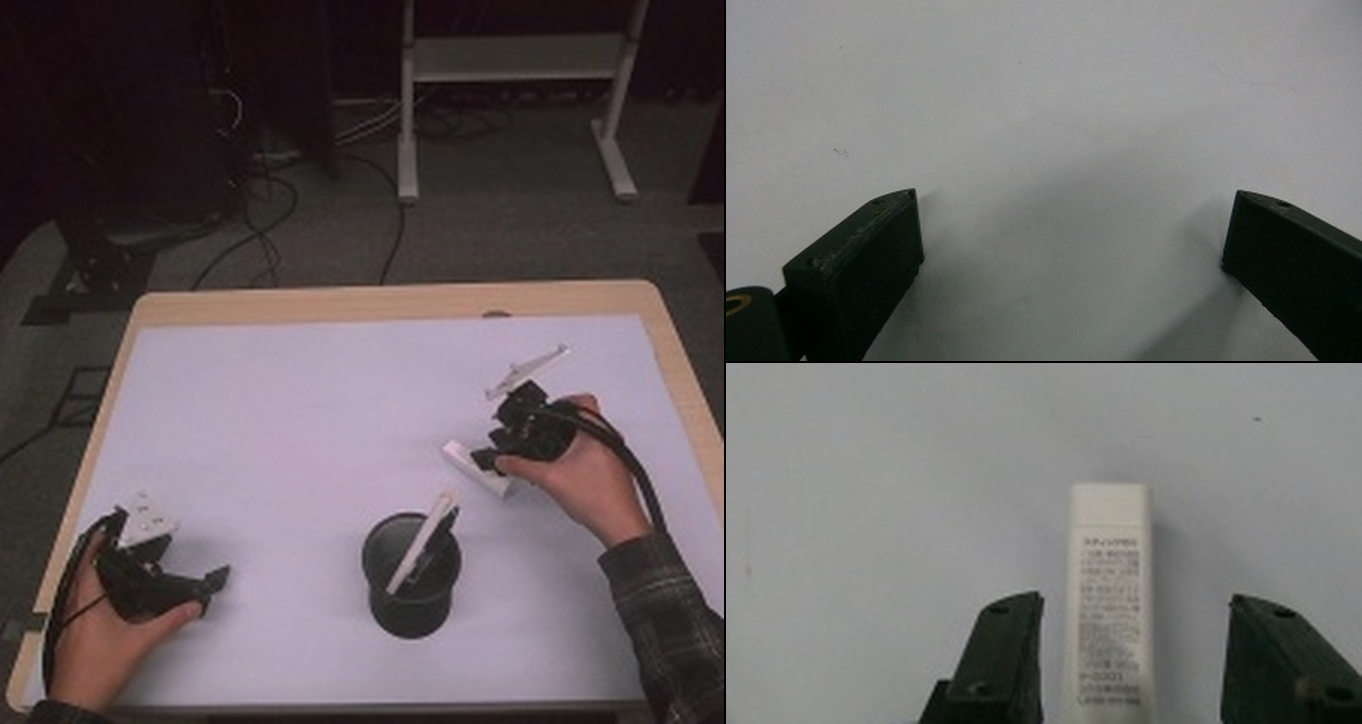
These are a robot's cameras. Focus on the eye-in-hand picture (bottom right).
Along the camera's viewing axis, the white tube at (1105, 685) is 129 mm out.
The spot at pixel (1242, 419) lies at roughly 178 mm from the camera.
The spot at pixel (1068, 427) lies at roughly 180 mm from the camera.
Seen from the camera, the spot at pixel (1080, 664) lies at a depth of 131 mm.
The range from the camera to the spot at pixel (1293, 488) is 169 mm.
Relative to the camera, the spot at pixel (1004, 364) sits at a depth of 190 mm.
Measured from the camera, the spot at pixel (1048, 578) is 163 mm away.
